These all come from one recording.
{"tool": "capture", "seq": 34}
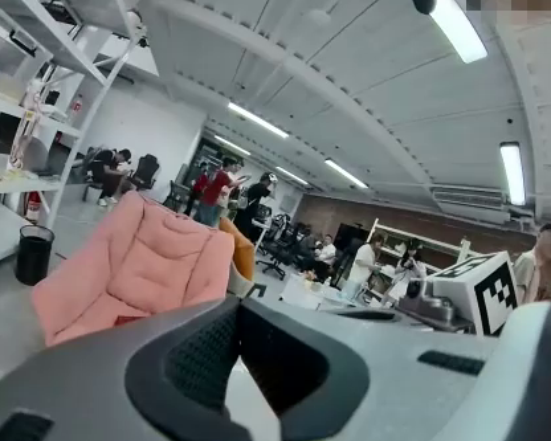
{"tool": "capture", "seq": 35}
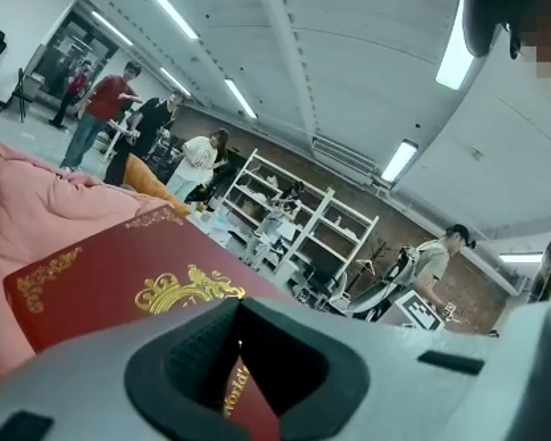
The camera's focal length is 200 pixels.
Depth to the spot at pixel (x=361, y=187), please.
From the viewpoint of this photo, the spot at pixel (x=361, y=187) is 431 cm away.
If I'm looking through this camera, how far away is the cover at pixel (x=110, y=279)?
Seen from the camera, the cover at pixel (x=110, y=279) lies at a depth of 12 cm.
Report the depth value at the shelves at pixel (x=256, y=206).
The camera is separated from the shelves at pixel (x=256, y=206) by 441 cm.
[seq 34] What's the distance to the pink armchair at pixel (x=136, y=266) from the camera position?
Looking through the camera, the pink armchair at pixel (x=136, y=266) is about 80 cm away.
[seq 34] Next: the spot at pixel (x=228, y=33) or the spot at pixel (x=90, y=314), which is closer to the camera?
From the camera's viewpoint, the closer of the spot at pixel (x=228, y=33) and the spot at pixel (x=90, y=314) is the spot at pixel (x=90, y=314).
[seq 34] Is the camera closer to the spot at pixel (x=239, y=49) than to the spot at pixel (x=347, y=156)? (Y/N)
Y
